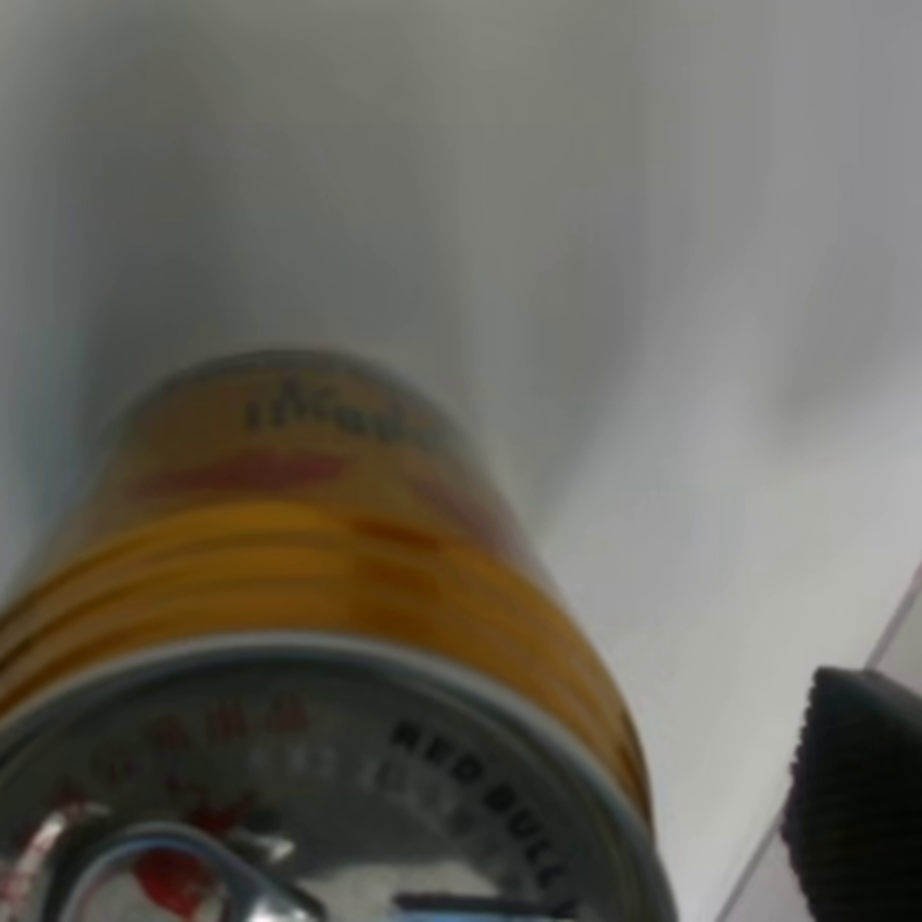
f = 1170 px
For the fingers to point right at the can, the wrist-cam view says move up.
